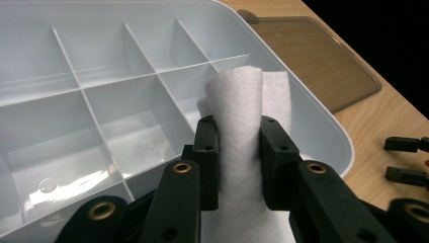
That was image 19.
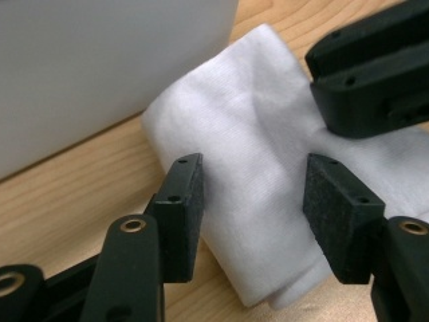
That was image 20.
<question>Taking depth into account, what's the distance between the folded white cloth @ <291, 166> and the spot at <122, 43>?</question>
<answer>75 mm</answer>
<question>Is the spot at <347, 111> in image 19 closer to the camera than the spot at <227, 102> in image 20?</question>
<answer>nope</answer>
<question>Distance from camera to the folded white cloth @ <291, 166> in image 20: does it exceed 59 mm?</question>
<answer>yep</answer>
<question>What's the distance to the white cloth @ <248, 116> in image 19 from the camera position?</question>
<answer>89 mm</answer>
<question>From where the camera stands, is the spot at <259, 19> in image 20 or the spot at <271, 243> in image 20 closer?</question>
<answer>the spot at <271, 243> in image 20</answer>
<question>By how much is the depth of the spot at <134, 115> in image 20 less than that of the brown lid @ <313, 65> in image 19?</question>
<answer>256 mm</answer>
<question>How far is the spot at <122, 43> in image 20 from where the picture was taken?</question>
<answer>105 mm</answer>
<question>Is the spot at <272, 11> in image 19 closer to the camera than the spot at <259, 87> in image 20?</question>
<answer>nope</answer>
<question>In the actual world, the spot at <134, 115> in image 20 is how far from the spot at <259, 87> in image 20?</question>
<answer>69 mm</answer>
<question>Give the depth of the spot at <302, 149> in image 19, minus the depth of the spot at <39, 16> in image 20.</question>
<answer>159 mm</answer>
